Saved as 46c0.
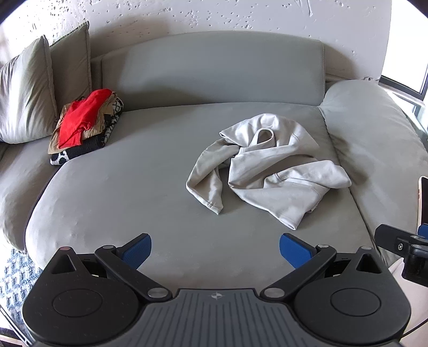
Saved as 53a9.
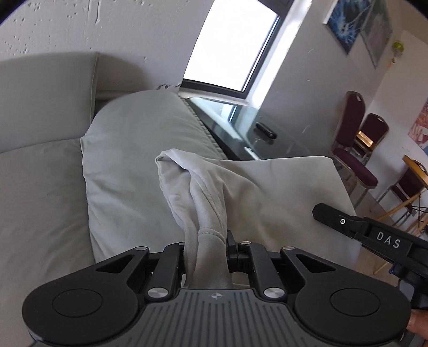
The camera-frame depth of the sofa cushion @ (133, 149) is 35.2 cm.
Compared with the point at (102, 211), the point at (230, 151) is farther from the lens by 32.4 cm.
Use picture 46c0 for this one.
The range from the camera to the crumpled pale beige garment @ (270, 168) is 35.4 cm.
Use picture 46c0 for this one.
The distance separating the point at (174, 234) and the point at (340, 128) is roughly 50.1 cm.
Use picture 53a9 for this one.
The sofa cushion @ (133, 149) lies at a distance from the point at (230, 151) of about 32.8 cm.
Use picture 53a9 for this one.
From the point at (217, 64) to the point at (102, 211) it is 74.6 cm.
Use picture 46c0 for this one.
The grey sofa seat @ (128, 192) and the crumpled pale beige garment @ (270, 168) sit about 27.8 cm from each other.
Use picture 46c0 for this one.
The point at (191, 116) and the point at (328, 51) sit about 61.7 cm from each other.
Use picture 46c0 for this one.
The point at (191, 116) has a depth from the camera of 55.1 cm.
